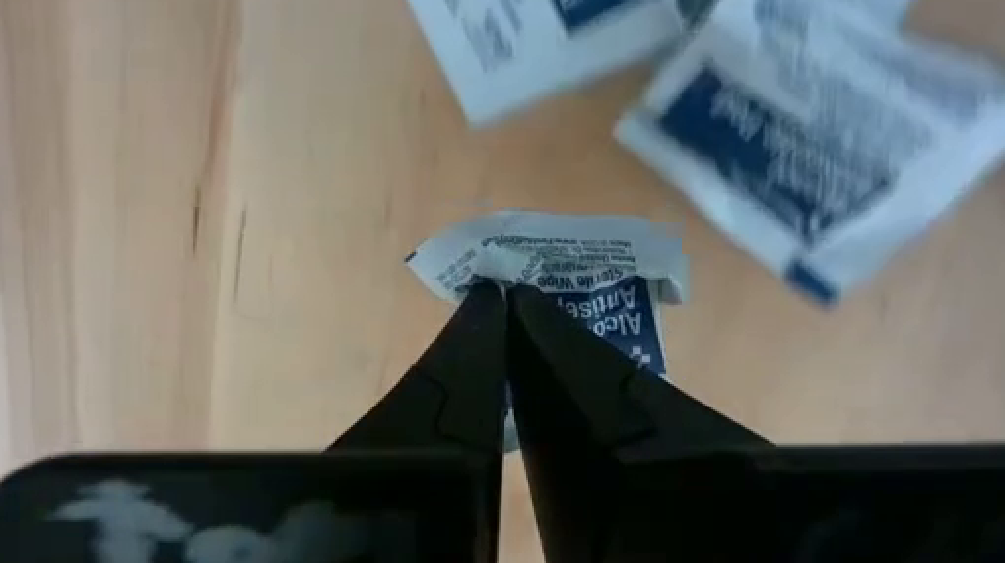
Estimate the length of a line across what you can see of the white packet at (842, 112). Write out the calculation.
Actual size ≈ 5.0 cm
Edges: (713, 10), (955, 202)
Size in pixels = √((955 − 713)² + (202 − 10)²) = 309 px
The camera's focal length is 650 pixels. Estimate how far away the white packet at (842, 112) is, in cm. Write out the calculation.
Depth = focal length × actual size ÷ size in pixels = 650 × 5.0 ÷ 309 = 10.5 cm
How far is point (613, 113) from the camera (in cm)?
12.1
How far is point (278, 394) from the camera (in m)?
0.17
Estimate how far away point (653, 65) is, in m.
0.11
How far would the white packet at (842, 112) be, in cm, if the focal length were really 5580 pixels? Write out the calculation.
Depth = focal length × actual size ÷ size in pixels = 5580 × 5.0 ÷ 309 = 90.3 cm
